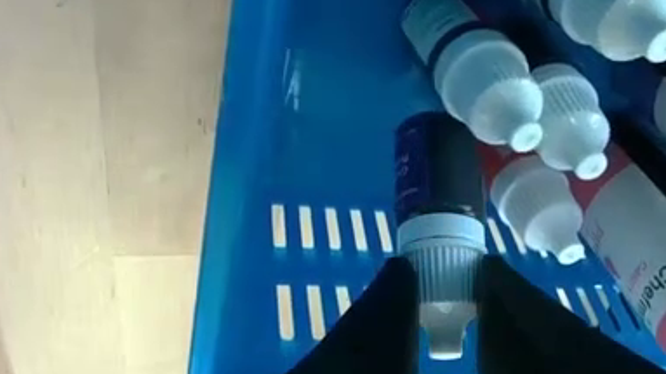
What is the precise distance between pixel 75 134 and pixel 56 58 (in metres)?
0.019

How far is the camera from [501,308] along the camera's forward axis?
0.262ft

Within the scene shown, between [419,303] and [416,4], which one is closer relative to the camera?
[419,303]

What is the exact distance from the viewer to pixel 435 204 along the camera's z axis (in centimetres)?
10.2

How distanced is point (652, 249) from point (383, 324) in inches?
3.22

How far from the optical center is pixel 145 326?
7.22 inches

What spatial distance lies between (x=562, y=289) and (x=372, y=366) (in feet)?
0.345

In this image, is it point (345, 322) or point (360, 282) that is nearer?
point (345, 322)

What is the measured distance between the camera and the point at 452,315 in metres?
0.097

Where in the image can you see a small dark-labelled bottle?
(426,167)

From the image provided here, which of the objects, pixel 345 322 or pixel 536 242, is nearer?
pixel 345 322

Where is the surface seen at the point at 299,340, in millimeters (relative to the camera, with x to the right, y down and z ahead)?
(-7, 33, 125)

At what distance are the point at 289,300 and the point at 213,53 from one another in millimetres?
58

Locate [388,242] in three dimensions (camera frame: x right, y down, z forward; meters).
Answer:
(0.015, 0.015, 0.152)

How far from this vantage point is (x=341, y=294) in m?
0.136

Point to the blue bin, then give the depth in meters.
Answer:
(249,143), 0.078 meters

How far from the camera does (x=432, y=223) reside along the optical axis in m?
0.101

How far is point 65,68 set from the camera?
0.422ft

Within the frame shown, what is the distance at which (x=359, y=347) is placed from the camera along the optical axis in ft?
0.230
